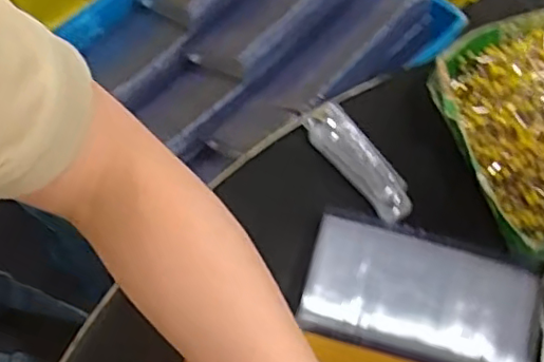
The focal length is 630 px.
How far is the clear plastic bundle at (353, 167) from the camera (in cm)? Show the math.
Edge pixels: (311, 110), (406, 219)
Real span ≈ 11.7 cm
Apparent span = √((406 - 311)² + (219 - 110)²) = 145 px
Depth = focal length · real span / apparent span = 630 · 11.7 / 145 = 50.8 cm
